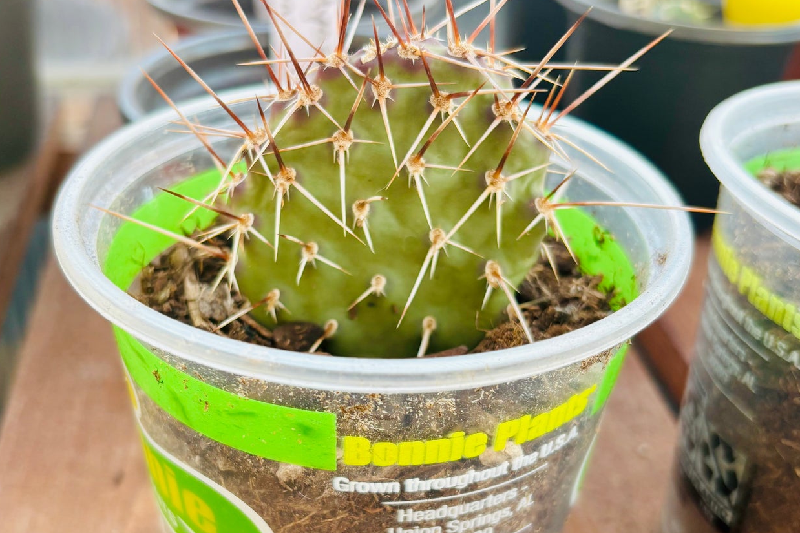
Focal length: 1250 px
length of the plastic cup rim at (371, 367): 9.9 cm.
